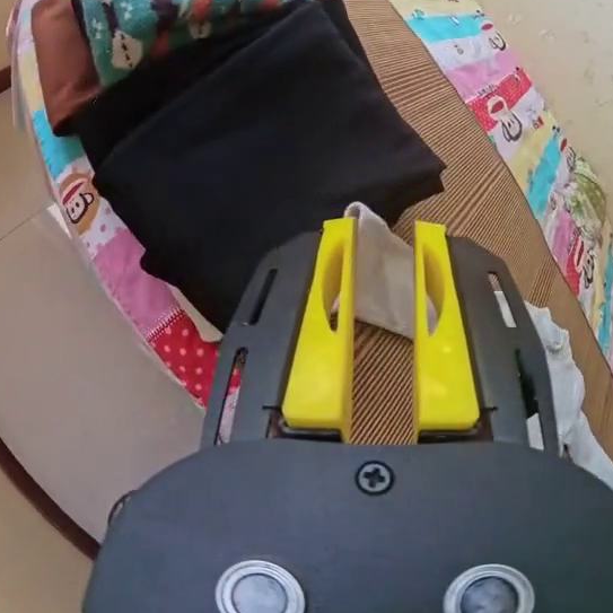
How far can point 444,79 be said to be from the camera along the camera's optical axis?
0.57 meters

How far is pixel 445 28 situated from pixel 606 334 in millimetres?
1206

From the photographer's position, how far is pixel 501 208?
0.60m

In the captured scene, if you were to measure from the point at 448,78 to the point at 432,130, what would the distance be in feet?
0.76

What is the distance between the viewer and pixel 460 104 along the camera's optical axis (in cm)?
58.8

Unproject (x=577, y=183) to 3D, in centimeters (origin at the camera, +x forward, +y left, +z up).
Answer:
(83.6, -101.3, 42.4)

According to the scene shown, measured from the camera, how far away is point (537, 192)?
2.322 feet

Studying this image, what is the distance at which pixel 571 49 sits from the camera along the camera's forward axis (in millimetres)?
625

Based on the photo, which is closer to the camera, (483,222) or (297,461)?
(297,461)

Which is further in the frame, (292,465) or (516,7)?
(516,7)

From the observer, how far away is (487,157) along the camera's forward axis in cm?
60.4

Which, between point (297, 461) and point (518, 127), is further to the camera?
point (518, 127)

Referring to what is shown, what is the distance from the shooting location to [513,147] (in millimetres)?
676

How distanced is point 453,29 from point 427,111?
46.9cm

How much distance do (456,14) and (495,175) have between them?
2.169ft

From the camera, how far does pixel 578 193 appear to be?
81.6 centimetres

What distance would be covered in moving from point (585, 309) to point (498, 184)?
1.833 ft

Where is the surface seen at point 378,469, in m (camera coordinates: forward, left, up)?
(0.055, -0.011, -0.030)

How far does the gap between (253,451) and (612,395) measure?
4.321 ft

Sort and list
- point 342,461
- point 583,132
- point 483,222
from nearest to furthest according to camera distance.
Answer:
point 342,461 < point 483,222 < point 583,132

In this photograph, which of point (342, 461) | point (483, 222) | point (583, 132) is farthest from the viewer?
point (583, 132)

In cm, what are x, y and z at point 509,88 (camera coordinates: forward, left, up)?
(73.1, -65.6, 71.1)

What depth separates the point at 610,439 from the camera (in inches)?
28.73
